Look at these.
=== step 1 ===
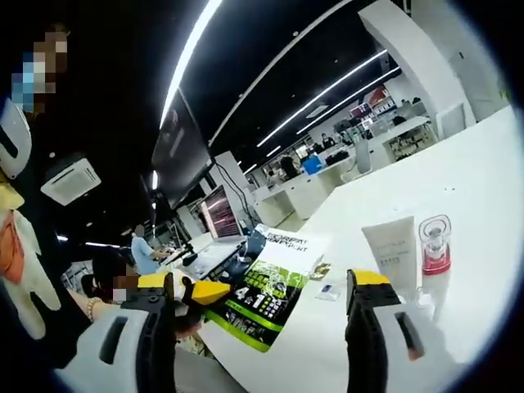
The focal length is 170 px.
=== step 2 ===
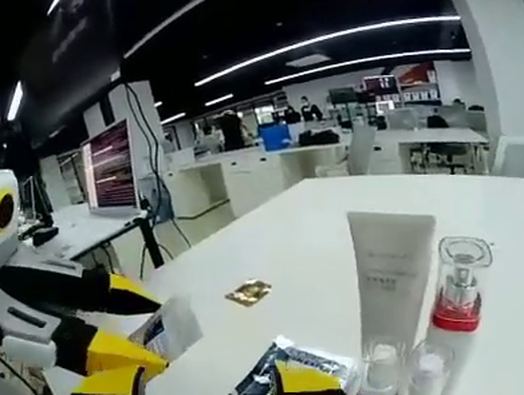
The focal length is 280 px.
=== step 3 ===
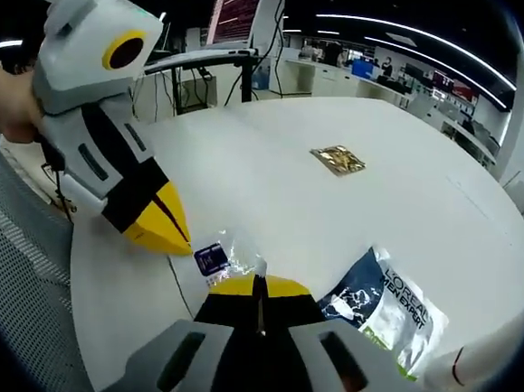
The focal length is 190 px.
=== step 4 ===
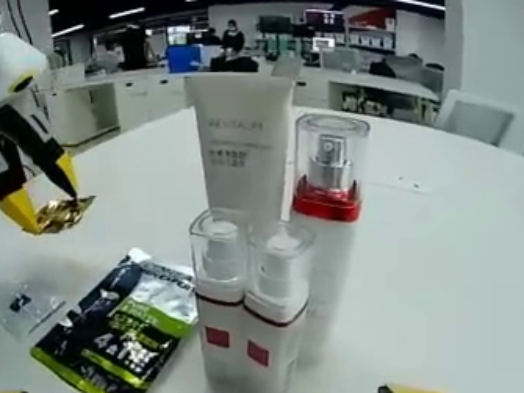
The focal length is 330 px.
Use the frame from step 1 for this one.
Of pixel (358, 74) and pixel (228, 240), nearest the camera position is pixel (228, 240).
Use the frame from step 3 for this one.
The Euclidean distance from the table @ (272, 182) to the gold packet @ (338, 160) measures 11.2 cm.
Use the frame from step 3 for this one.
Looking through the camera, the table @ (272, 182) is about 20.7 cm away.
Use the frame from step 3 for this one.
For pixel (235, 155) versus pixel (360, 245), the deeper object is pixel (235, 155).
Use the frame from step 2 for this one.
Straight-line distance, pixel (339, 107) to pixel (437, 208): 519.5 cm.
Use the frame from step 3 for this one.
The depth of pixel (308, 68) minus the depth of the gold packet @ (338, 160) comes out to 268.5 cm.
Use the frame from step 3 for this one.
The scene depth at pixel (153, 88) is 130.4 cm.
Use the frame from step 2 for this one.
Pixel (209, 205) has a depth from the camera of 410.5 cm.
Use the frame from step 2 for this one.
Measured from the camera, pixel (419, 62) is 490.9 cm away.
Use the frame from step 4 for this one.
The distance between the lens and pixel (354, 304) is 28.3 cm.
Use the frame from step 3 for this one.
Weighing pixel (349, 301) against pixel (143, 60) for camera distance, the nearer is pixel (143, 60).
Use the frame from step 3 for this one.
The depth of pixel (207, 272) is 12.8 cm.
